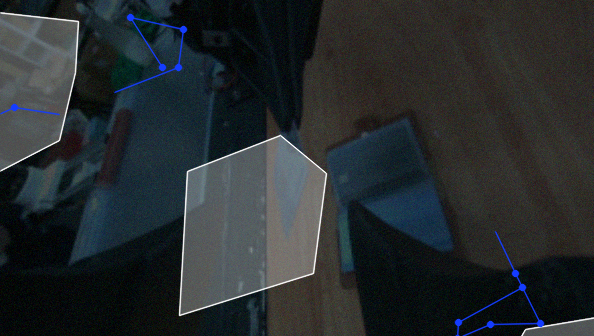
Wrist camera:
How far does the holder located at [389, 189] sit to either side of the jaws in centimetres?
9.4 cm right
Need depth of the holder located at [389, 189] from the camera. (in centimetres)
28.0 cm
